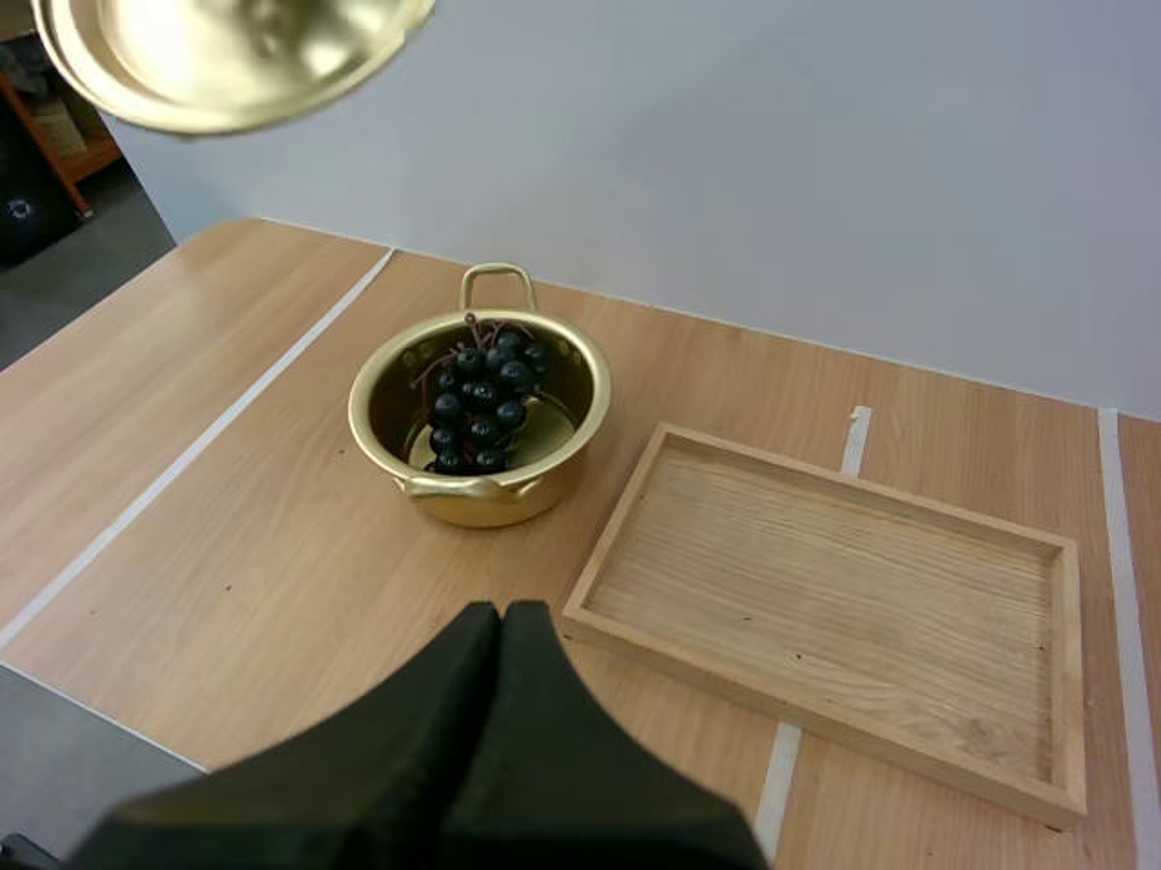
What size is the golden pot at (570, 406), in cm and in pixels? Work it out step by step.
Physical size ~ 16.0 cm
Opposite edges: (411, 328), (569, 490)
Size in the image = sqrt((569 - 411)**2 + (490 - 328)**2) = 226 px
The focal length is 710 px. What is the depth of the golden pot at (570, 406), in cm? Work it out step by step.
Distance from the camera = focal length * physical size / size in the image = 710 * 16.0 / 226 = 50.3 cm
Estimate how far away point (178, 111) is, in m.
0.258
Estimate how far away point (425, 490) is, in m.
0.368
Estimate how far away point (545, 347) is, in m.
0.492
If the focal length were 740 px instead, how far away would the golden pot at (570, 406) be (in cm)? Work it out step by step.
Distance from the camera = focal length * physical size / size in the image = 740 * 16.0 / 226 = 52.4 cm
